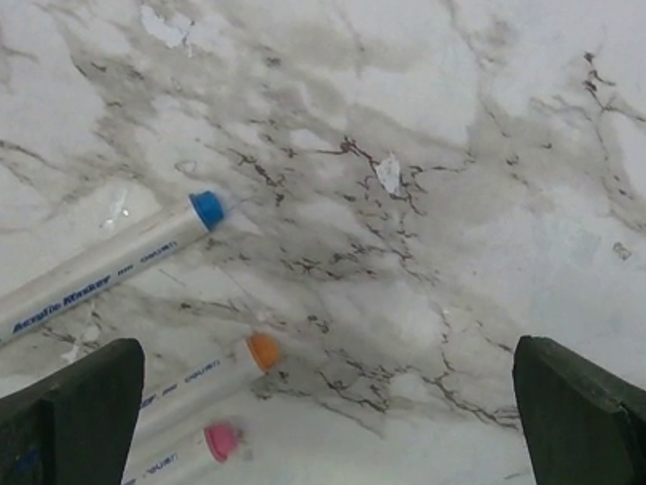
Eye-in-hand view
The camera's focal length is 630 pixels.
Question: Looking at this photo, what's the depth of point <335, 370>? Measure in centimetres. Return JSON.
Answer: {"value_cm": 21.2}

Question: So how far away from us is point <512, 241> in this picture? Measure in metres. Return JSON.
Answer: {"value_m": 0.218}

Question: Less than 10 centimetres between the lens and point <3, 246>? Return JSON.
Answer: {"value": false}

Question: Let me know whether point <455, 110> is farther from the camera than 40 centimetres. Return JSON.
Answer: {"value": false}

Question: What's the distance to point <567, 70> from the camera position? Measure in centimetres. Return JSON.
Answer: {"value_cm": 21.9}

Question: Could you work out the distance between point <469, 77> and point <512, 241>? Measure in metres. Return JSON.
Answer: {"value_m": 0.058}

